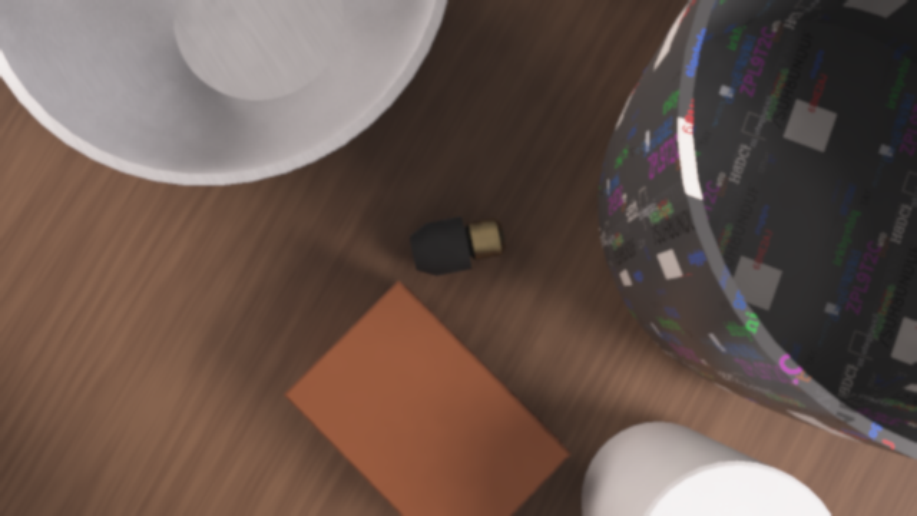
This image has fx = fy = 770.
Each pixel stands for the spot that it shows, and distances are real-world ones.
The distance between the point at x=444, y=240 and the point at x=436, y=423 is 2.6 inches.
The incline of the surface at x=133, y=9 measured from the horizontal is 47°.
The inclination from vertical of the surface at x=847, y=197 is 90°.
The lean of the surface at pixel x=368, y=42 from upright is 43°.
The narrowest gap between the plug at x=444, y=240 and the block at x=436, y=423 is 0.3 inches.
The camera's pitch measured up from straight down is 5°.
